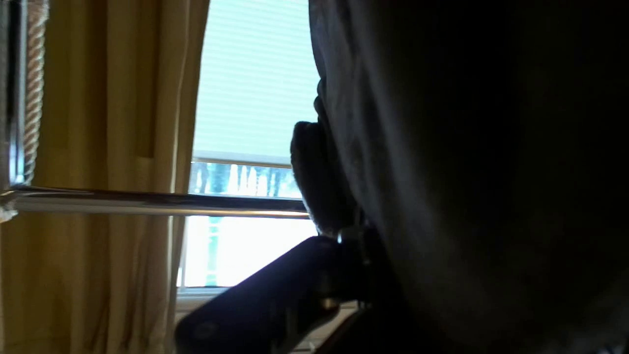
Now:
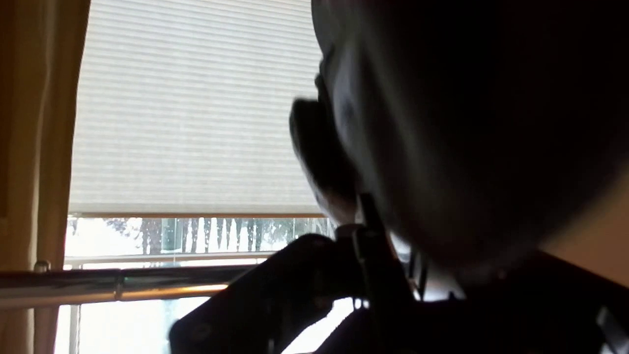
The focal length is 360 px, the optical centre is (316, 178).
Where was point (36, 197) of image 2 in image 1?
[175, 144]
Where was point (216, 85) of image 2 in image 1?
[308, 54]
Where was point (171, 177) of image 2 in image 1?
[267, 133]
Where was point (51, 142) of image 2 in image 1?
[184, 99]
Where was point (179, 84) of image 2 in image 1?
[277, 52]
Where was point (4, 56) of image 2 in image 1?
[154, 25]
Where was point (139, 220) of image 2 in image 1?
[238, 167]
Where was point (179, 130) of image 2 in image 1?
[275, 93]
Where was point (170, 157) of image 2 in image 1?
[267, 116]
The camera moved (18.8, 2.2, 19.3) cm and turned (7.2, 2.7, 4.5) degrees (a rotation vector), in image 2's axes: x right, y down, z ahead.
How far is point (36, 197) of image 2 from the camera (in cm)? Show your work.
In image 1: (175, 144)
Lens distortion: small
With the camera's turn undone = (175, 144) rotated by (-7.2, -2.7, -4.5) degrees = (155, 201)
Disparity in x = 155 - 36 = 119 px
Pixels from centre = 155 - 316 = -161 px
Depth = (focal length × move right - pixels from centre × move ahead) / disparity = (360 × 18.8 - (-161) × 19.3) / 119 = (6768 - (-3107.3)) / 119 = 9875.3 / 119 = 83.0 cm
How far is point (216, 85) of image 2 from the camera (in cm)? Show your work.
In image 1: (308, 54)
Lens distortion: small
With the camera's turn undone = (308, 54) rotated by (-7.2, -2.7, -4.5) degrees = (284, 104)
Disparity in x = 284 - 216 = 68 px
Pixels from centre = 284 - 316 = -32 px
Depth = (focal length × move right - pixels from centre × move ahead) / disparity = (360 × 18.8 - (-32) × 19.3) / 68 = (6768 - (-617.6)) / 68 = 7385.6 / 68 = 108.6 cm
